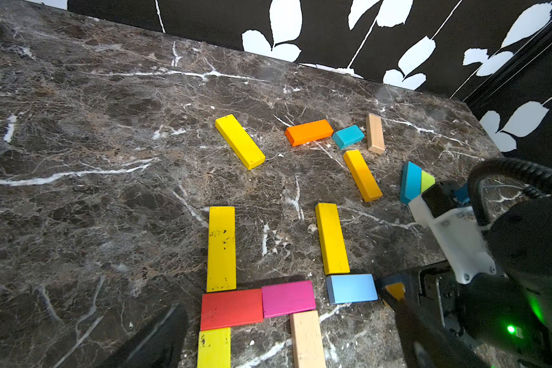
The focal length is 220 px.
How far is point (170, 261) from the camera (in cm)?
23.4
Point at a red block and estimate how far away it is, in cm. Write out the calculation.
Location: (230, 309)
Endpoints: (201, 312), (262, 306)
Span in the image = sqrt((262 - 201)^2 + (312 - 306)^2) = 61 px
True span ≈ 5.9 cm
Depth = focal length * true span / span in the image = 220 * 5.9 / 61 = 21.3 cm
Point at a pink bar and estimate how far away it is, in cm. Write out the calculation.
Location: (288, 298)
Endpoints: (262, 302), (314, 295)
Span in the image = sqrt((314 - 262)^2 + (302 - 295)^2) = 52 px
True span ≈ 5.9 cm
Depth = focal length * true span / span in the image = 220 * 5.9 / 52 = 25.0 cm
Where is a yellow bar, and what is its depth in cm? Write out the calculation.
Location: (232, 132)
Endpoints: (221, 117), (258, 165)
Span in the image = sqrt((258 - 221)^2 + (165 - 117)^2) = 61 px
True span ≈ 9.3 cm
Depth = focal length * true span / span in the image = 220 * 9.3 / 61 = 33.5 cm
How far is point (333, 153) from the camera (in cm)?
39.1
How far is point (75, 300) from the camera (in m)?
0.20
